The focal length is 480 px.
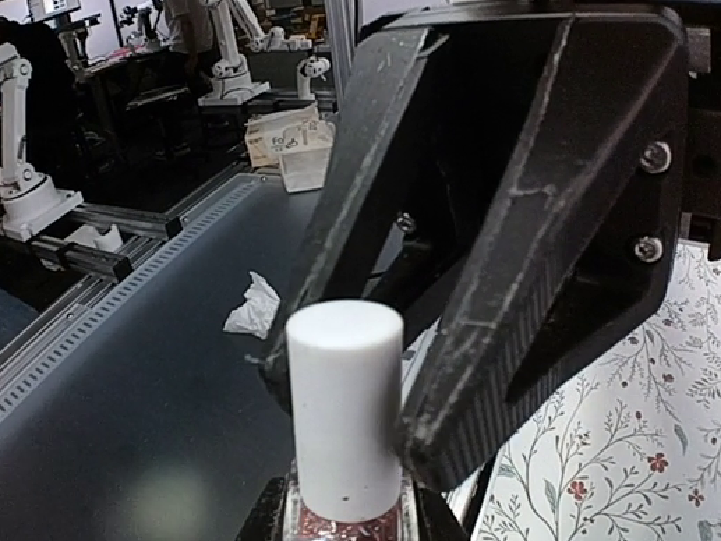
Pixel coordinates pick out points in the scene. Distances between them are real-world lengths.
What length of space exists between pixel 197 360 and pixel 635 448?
421 millimetres

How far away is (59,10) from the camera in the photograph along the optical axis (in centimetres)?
238.3

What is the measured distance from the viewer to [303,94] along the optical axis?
1135 millimetres

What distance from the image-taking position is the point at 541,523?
0.297m

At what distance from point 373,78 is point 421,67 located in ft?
0.041

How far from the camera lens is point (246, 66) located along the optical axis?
1187mm

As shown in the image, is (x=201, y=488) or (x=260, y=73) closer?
(x=201, y=488)

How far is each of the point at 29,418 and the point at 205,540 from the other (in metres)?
0.259

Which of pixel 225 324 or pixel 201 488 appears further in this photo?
pixel 225 324

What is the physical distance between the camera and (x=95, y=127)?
2791mm

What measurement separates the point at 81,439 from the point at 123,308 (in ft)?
0.661

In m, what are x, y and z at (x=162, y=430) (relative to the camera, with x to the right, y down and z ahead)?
(-0.180, 0.148, 0.395)

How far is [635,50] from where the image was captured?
0.062m

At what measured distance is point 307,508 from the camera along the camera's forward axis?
0.073 metres

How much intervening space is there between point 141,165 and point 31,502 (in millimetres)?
3144

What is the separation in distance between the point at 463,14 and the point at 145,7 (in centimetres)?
385.2

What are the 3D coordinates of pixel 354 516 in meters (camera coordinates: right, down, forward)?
(-0.001, 0.039, 0.068)

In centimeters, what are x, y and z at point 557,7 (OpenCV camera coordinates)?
(4.1, -5.3, 8.1)

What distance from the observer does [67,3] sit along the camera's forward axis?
7.937ft

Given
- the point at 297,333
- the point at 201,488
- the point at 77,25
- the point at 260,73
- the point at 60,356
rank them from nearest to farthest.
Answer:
1. the point at 297,333
2. the point at 201,488
3. the point at 60,356
4. the point at 260,73
5. the point at 77,25

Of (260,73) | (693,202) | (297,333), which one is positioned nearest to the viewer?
(297,333)

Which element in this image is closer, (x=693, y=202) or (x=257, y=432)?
(x=693, y=202)

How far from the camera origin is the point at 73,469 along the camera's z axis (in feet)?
1.170
